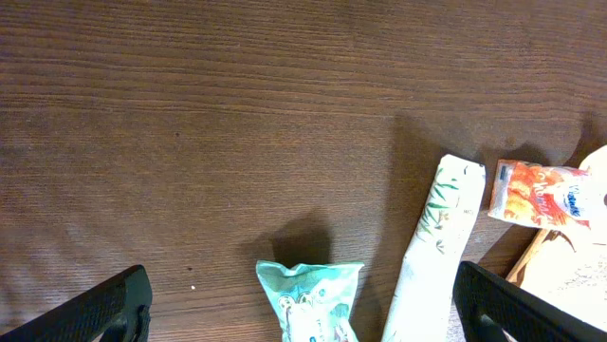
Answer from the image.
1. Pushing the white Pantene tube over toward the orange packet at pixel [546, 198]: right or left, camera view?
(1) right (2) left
1
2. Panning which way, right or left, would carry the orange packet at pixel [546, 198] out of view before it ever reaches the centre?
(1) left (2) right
1
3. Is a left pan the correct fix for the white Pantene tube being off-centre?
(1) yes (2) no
2
